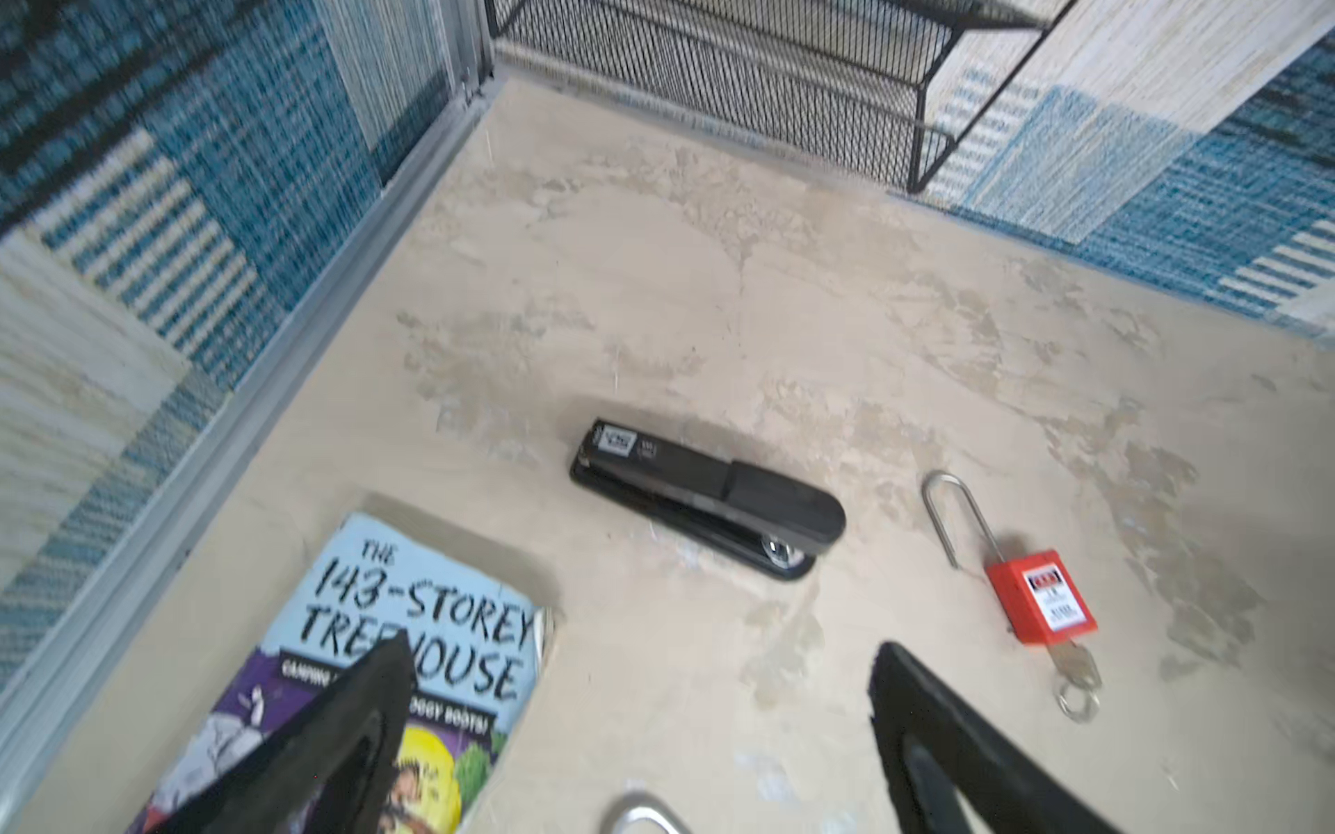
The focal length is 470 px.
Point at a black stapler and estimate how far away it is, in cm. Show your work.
Position in the image: (767, 519)
Edges: (579, 446), (829, 546)
Apparent size = sqrt((829 - 579)^2 + (546 - 446)^2) = 269 px
True size: about 14.0 cm
Distance = focal length * true size / apparent size = 470 * 14.0 / 269 = 24.5 cm
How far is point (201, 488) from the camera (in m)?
0.274
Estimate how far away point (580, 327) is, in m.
0.339
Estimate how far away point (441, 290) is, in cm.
33.6
